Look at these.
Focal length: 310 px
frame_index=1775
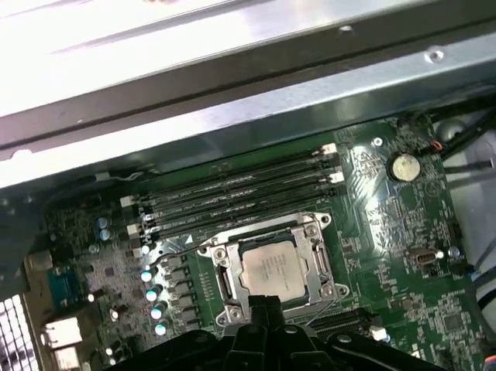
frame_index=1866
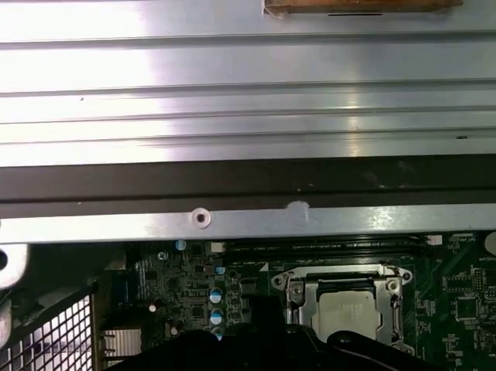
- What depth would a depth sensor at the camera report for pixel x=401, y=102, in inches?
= 10.0
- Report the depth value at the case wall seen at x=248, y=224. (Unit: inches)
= 2.9
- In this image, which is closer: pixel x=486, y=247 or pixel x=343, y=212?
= pixel x=343, y=212
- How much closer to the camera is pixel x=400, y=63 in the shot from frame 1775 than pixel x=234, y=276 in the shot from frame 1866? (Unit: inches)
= 5.5
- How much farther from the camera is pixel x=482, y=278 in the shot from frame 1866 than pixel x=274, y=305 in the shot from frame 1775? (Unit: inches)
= 3.4
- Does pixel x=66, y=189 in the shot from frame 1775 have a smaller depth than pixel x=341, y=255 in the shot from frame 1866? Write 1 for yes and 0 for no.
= 1
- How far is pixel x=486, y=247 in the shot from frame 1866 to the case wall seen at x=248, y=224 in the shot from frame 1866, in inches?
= 9.0
